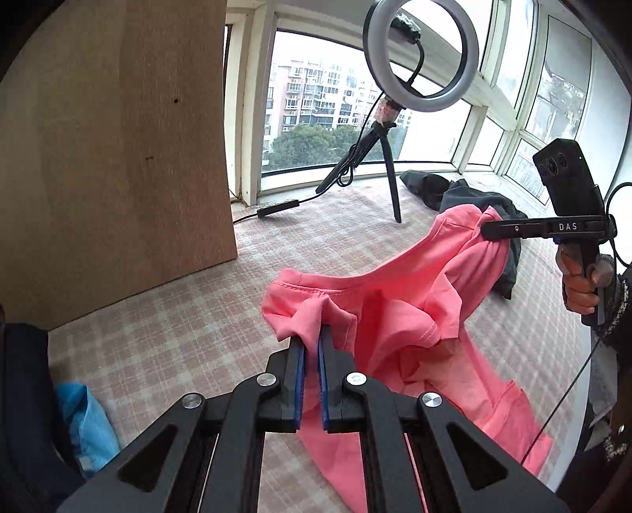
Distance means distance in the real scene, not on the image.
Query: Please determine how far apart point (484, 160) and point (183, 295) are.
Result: 1.600 m
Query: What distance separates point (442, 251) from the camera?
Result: 0.205 m
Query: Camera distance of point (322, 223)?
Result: 0.394 m
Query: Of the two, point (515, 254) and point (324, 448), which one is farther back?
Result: point (515, 254)
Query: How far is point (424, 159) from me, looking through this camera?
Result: 0.752 m
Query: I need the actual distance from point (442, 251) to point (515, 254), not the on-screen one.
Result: 0.359 m
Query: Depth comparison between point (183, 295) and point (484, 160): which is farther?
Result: point (484, 160)
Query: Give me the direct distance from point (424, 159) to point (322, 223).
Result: 0.618 m
